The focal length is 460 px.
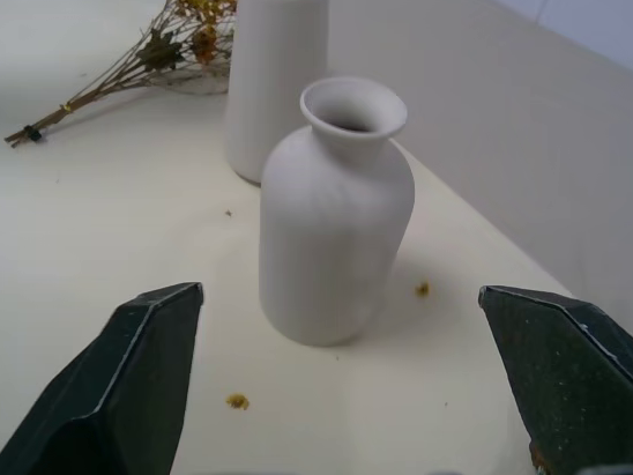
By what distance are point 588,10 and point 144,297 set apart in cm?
72.3

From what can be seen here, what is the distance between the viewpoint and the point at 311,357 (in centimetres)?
26.3

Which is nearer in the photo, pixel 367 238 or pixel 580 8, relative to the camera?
pixel 367 238

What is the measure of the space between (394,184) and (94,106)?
31.9 centimetres

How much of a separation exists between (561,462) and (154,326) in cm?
7.1

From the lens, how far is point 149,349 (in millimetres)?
70

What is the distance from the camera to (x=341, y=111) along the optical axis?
0.708 ft

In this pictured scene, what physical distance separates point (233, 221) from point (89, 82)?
22.2cm

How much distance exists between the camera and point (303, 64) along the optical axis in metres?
0.30

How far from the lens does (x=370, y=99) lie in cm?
21.4

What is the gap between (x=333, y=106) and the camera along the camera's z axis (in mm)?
214

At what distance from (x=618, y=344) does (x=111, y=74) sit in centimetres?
47.4

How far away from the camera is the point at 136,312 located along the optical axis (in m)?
0.07

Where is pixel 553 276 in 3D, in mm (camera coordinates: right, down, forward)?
(176, 29, 339)

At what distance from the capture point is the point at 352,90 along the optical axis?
21.5 centimetres

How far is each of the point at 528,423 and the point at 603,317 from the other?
0.087 ft

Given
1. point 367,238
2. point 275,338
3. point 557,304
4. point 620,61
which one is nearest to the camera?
point 557,304

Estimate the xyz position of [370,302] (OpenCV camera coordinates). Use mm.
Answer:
(29, 35, 249)

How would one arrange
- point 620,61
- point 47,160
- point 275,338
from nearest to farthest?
point 275,338 < point 47,160 < point 620,61

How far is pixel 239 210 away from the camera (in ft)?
1.11

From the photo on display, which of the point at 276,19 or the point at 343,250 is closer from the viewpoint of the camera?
the point at 343,250

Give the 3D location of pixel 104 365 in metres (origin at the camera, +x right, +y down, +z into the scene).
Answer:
(-0.030, 0.018, 0.063)

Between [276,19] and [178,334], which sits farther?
[276,19]
